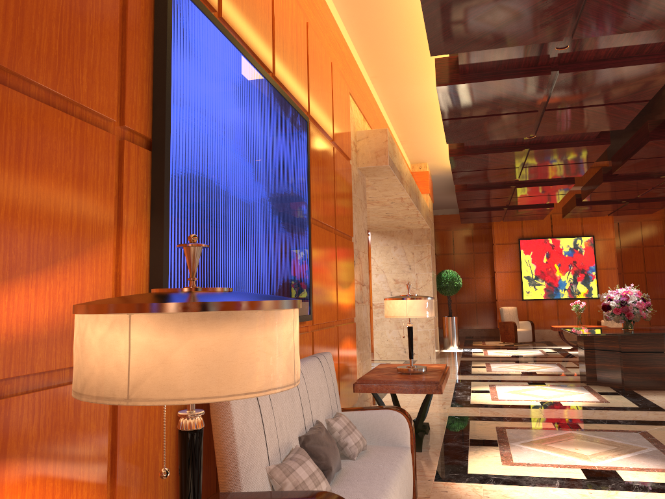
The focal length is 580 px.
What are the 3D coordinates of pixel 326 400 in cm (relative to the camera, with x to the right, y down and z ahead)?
(-3, 100, 329)

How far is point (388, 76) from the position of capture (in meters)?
7.60

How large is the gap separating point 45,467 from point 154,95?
1321 mm

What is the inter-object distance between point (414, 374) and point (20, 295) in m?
4.00

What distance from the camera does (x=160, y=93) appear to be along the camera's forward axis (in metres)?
2.20

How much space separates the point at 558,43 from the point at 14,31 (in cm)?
444

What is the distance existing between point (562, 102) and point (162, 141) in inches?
199

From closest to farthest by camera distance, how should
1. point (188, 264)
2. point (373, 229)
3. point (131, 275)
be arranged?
point (188, 264) → point (131, 275) → point (373, 229)

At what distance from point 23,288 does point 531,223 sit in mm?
16178

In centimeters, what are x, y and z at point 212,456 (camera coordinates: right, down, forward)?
(-53, 102, 254)

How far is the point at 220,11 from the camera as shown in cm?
290

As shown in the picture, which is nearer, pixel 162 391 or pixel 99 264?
pixel 162 391

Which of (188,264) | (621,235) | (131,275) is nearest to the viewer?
(188,264)

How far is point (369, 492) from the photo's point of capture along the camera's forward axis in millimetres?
2645

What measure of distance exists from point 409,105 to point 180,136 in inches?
271

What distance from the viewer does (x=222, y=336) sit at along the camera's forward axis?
1.00 m

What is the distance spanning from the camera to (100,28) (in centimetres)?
191

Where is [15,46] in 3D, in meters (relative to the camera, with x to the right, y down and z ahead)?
(-0.85, -0.48, 1.54)

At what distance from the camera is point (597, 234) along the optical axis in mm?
15891

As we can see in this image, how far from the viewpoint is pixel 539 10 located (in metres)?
4.11

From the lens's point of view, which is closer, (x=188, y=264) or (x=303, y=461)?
(x=188, y=264)

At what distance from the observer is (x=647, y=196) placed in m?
12.1

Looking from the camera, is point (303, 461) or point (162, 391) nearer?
point (162, 391)
